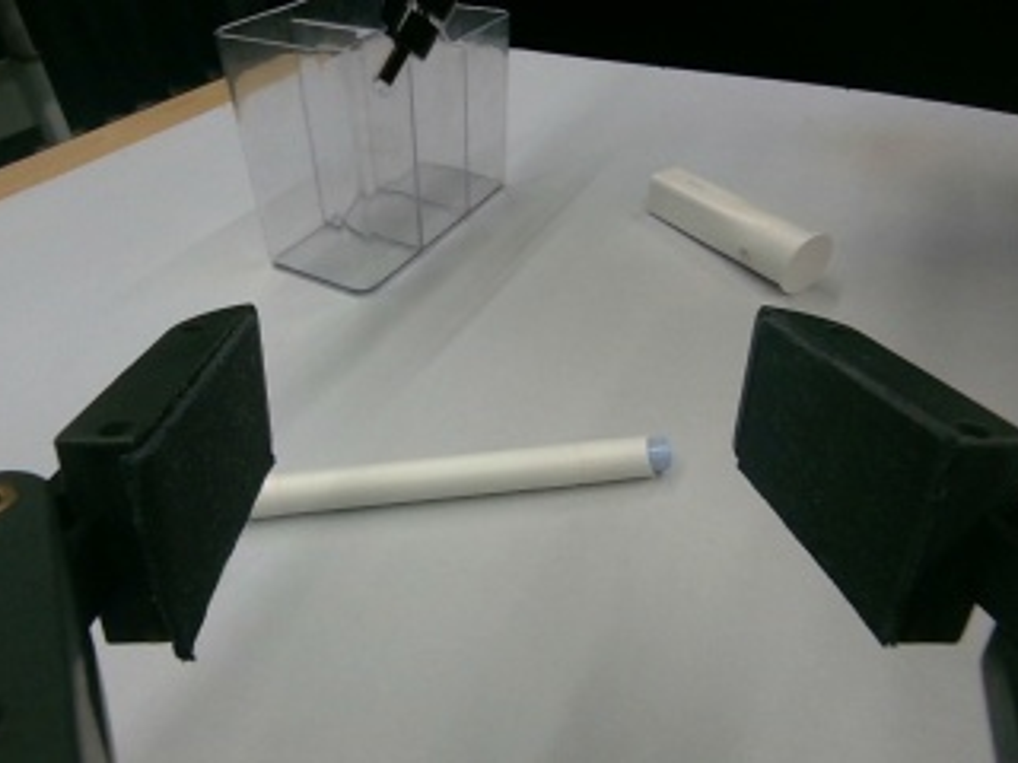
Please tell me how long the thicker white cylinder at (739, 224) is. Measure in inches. Roughly 3.4 inches
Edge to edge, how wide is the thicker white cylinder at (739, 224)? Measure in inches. Roughly 1.0 inches
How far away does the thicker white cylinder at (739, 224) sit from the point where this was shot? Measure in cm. Roughly 29.4 centimeters
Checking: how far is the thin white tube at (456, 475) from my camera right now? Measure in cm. Roughly 20.9 centimeters
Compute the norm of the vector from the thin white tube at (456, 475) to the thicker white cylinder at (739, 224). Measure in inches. Roughly 7.0 inches
